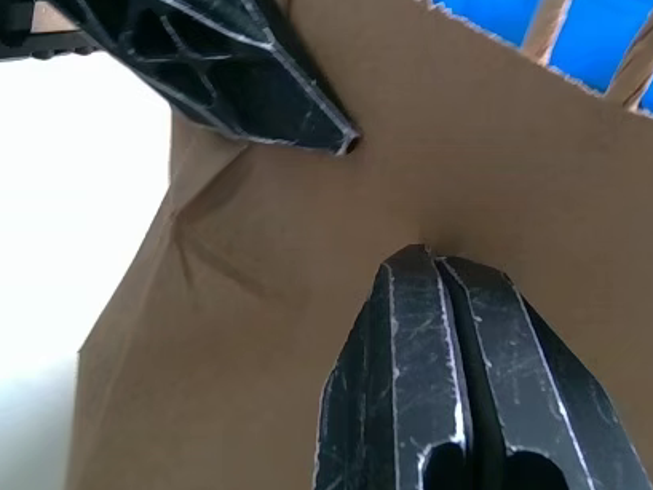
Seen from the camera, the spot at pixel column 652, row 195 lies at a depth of 0.08 m.
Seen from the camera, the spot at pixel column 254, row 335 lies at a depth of 0.13 m.
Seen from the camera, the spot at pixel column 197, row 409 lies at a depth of 0.14 m.
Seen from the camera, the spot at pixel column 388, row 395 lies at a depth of 0.06 m.
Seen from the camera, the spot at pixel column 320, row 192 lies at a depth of 0.11 m.
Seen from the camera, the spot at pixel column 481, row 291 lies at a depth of 0.08 m.
